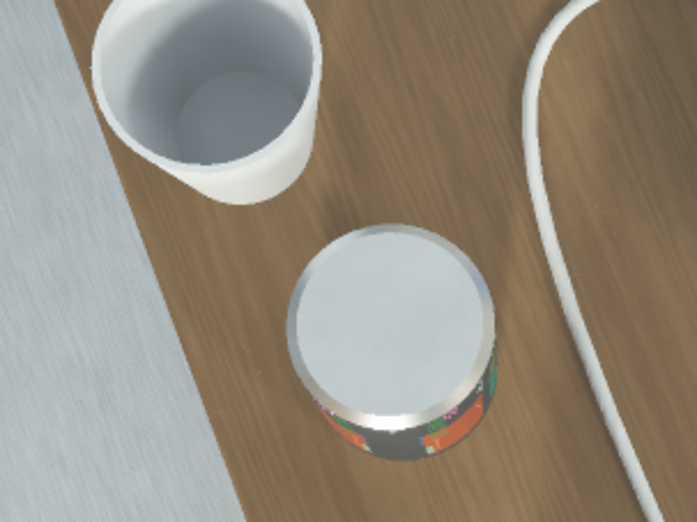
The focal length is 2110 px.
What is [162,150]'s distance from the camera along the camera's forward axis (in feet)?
2.744

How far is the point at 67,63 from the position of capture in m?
1.821

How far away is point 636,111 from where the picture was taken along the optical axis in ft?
2.844

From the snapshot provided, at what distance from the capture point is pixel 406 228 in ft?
2.473

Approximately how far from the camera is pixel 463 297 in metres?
0.745

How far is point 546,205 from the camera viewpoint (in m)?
0.856

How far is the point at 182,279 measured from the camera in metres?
0.867

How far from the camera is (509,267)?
2.813 feet
